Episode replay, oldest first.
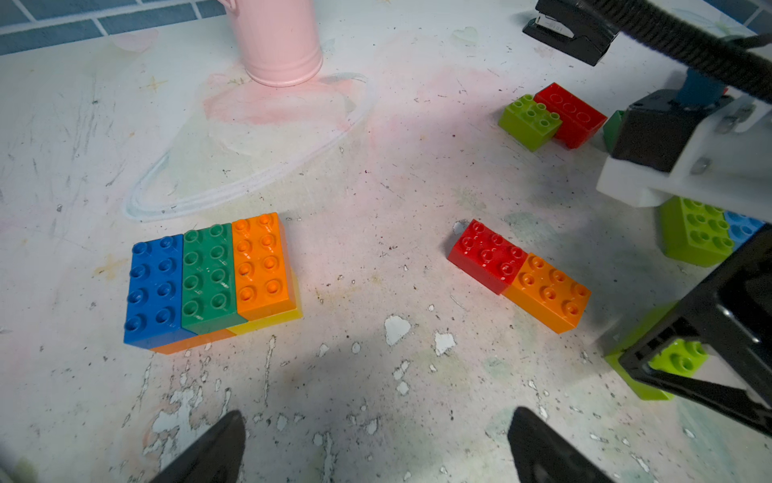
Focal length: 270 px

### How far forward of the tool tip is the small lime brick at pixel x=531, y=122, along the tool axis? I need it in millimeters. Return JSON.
{"answer_mm": 225}

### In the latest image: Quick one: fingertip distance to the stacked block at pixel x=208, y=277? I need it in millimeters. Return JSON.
{"answer_mm": 138}

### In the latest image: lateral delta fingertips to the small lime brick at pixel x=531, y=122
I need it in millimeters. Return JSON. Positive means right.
{"right_mm": 148}

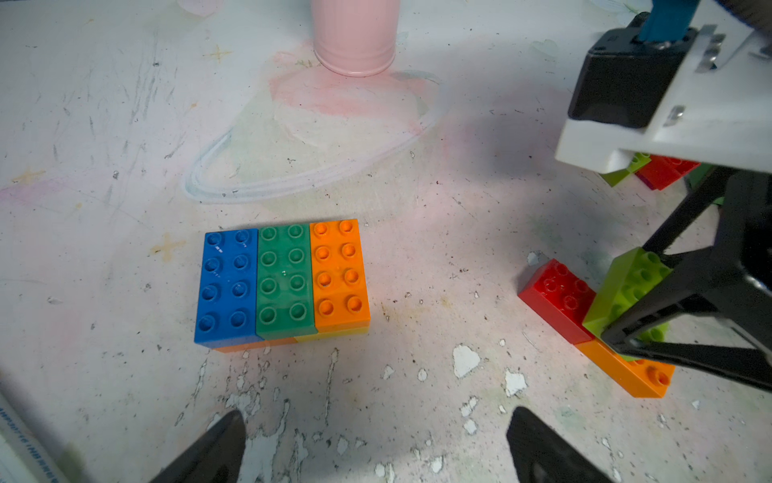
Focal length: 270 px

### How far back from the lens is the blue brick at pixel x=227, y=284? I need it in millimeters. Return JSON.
{"answer_mm": 158}

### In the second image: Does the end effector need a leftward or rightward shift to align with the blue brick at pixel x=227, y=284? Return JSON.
{"answer": "left"}

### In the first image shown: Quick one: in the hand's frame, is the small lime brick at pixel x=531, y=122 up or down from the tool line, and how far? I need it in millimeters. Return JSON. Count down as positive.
{"down_mm": -80}

